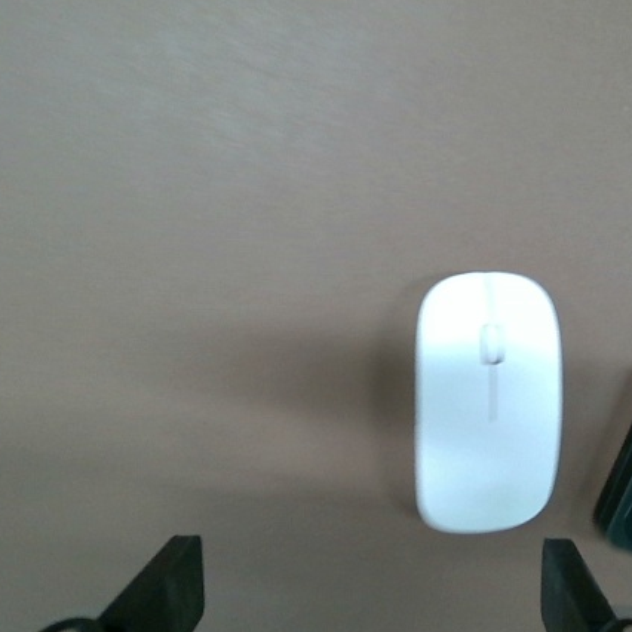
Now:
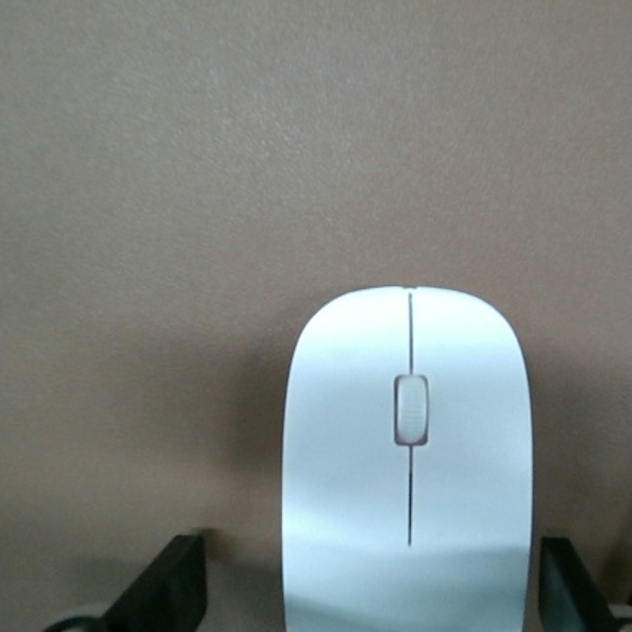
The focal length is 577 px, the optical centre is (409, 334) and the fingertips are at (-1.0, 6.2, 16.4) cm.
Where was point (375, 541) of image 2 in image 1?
[471, 424]
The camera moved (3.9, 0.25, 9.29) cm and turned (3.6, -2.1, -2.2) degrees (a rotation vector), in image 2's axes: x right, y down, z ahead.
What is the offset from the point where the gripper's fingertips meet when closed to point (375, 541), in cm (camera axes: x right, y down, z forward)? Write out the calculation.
In image 1: (471, 424)
Lens distortion: small
With the camera's turn undone = (471, 424) rotated by (-3.6, 2.1, 2.2) degrees = (489, 465)
Parallax in x = 489 − 375 = 114 px
Pixels from centre = 489 − 409 = 80 px
Depth = (focal length × move right − pixels from centre × move ahead) ÷ parallax = (577 × 3.9 − 80 × 9.29) ÷ 114 = (2250.3 − 743.2) ÷ 114 = 1507.1 ÷ 114 = 13.2 cm
Right of the camera = (x − centre x) × depth ÷ focal length = (375 − 409) × 13.2 ÷ 577 = -0.8 cm
Down from the camera = (y − centre y) × depth ÷ focal length = (541 − 334) × 13.2 ÷ 577 = 4.7 cm
Offset = (right, down, depth) − fingertips = (-0.8, 4.7, 13.2) − (-1.0, 6.2, 16.4) = (0.2, -1.5, -3.2) cm
Between the fingers? maybe
